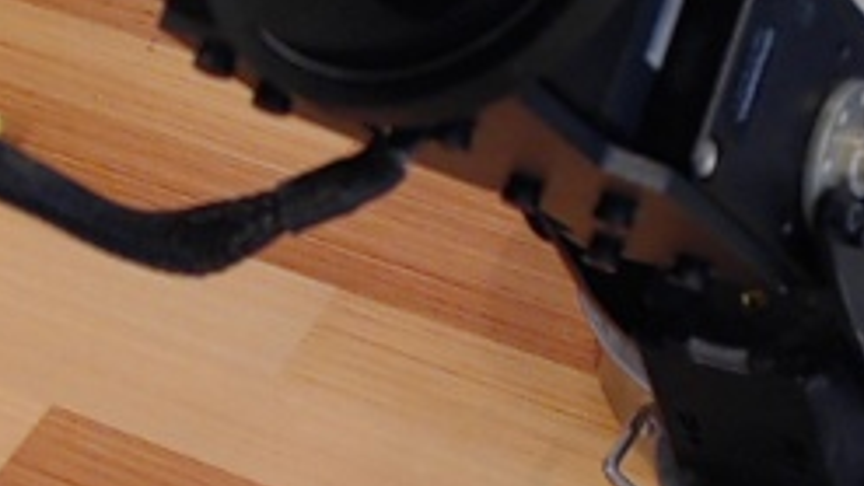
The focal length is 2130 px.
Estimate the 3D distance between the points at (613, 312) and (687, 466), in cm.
2.7
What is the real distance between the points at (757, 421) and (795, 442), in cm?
0.6
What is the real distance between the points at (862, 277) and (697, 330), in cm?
3.1
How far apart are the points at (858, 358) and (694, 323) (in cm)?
2.5
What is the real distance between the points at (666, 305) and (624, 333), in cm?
1.4
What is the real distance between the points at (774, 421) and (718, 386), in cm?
0.9
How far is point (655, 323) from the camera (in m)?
0.286
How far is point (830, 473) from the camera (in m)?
0.287
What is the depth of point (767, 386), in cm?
27.9
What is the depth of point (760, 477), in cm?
29.6
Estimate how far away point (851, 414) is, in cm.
28.4
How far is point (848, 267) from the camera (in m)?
0.252
